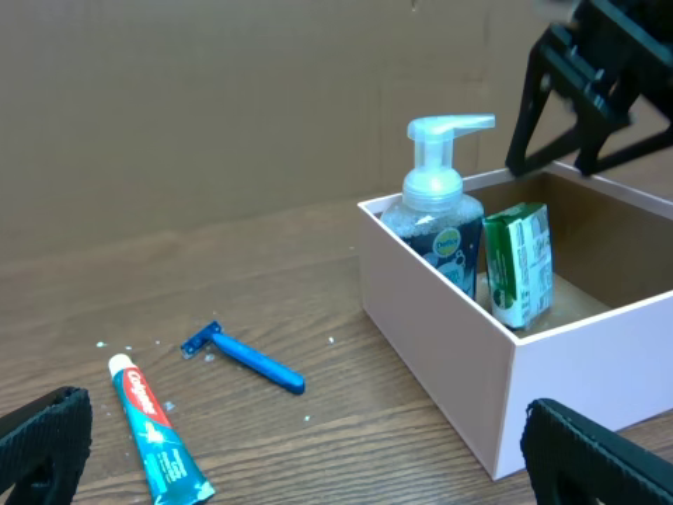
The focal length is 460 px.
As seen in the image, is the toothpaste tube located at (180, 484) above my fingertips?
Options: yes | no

no

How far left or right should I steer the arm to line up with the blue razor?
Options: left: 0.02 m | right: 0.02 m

left: 0.02 m

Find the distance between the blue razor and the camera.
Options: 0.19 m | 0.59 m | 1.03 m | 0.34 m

0.34 m

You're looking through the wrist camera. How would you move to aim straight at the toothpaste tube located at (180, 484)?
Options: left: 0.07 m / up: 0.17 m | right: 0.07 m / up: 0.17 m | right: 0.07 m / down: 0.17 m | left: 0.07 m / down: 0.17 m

left: 0.07 m / down: 0.17 m

